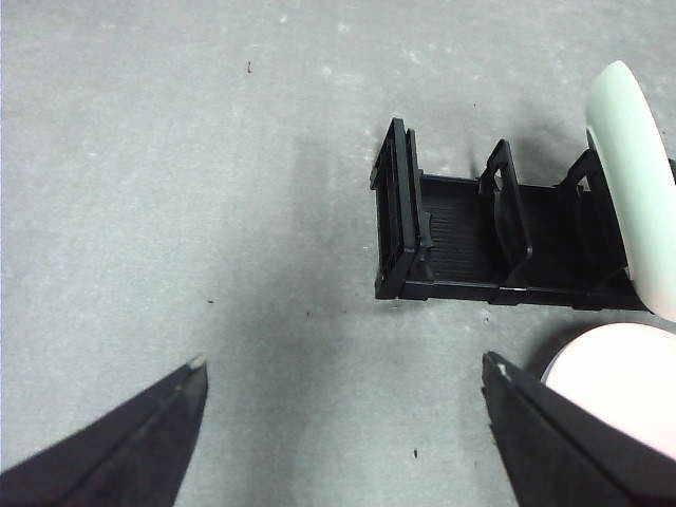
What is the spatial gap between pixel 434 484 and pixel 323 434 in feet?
0.267

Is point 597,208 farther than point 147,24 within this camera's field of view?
No

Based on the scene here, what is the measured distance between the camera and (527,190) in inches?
17.69

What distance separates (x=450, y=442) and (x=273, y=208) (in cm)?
22.8

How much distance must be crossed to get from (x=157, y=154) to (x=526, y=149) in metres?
0.354

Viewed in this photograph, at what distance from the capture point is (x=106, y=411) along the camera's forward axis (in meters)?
0.310

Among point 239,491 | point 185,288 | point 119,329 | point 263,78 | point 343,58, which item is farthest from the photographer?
point 343,58

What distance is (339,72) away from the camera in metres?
0.497

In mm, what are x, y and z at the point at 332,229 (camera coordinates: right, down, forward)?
(-12, -21, 405)

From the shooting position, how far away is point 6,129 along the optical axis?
396mm

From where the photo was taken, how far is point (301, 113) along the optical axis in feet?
1.513

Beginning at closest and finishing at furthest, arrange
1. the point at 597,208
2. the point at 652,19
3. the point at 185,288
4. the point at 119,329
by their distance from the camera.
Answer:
the point at 119,329, the point at 185,288, the point at 597,208, the point at 652,19

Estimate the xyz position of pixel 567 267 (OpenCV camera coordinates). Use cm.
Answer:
(19.1, 1.2, 41.6)

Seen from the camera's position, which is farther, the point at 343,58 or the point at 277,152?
the point at 343,58

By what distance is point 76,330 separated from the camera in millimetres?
331

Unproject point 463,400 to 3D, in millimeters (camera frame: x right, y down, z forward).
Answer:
(86, 108, 355)

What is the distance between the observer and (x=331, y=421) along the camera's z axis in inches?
13.05

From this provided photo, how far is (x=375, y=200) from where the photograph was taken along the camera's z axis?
0.427m

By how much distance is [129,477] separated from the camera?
0.086 m

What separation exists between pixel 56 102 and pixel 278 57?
20.8 centimetres

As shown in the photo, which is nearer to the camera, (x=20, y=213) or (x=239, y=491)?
(x=239, y=491)

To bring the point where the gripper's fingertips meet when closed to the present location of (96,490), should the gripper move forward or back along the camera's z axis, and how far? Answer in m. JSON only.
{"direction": "back", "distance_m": 0.046}

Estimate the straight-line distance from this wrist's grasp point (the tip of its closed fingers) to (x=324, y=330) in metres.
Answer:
0.241

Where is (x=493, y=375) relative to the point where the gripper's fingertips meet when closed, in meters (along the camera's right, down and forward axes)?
(0.033, -0.002, -0.012)

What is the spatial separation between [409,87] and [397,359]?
29.4 centimetres

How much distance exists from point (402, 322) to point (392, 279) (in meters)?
0.044

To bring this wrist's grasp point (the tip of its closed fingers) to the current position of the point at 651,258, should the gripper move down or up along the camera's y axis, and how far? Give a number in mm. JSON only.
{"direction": "up", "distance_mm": 27}
